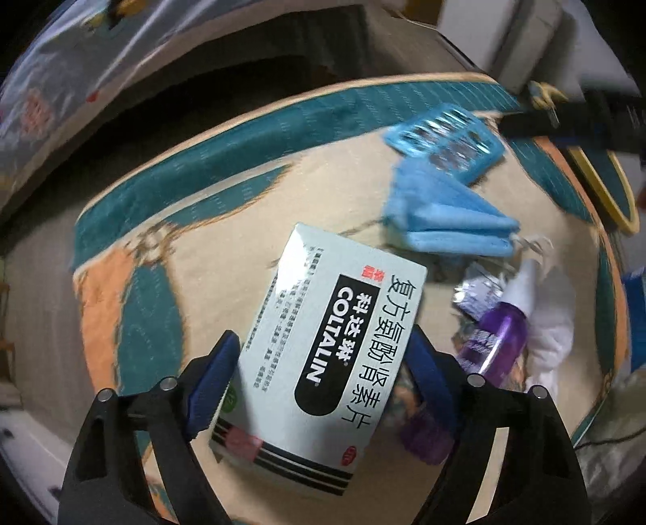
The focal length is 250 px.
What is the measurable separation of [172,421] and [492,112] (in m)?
0.33

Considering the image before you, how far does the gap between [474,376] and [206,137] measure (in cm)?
21.6

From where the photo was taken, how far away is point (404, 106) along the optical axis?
0.17 metres

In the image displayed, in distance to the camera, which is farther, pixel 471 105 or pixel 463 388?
pixel 471 105

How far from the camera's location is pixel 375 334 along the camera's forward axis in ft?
0.34

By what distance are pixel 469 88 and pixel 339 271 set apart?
10.27 inches

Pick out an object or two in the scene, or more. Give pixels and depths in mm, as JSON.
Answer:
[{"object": "patterned rug", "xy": [202, 250], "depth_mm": 139}, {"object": "folded blue mask", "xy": [436, 210], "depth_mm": 113}, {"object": "purple spray bottle", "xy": [504, 330], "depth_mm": 96}, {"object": "crumpled foil wrapper", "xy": [476, 295], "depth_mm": 124}, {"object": "medicine box", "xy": [323, 343], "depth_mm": 104}]

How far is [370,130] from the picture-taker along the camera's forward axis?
0.534 ft

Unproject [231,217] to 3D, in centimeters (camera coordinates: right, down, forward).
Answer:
(-5.7, -3.0, 14.4)

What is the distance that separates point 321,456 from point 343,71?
0.55m

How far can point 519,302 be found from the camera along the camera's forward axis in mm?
99

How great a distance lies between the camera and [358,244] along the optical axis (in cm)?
11.6

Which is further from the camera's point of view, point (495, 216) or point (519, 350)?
point (495, 216)

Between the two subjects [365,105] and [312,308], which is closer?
[312,308]

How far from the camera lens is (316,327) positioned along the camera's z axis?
0.347 ft

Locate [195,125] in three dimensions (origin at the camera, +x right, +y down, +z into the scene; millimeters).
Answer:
(-305, -339, 466)

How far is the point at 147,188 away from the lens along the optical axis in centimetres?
14.0

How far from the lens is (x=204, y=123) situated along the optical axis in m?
0.47
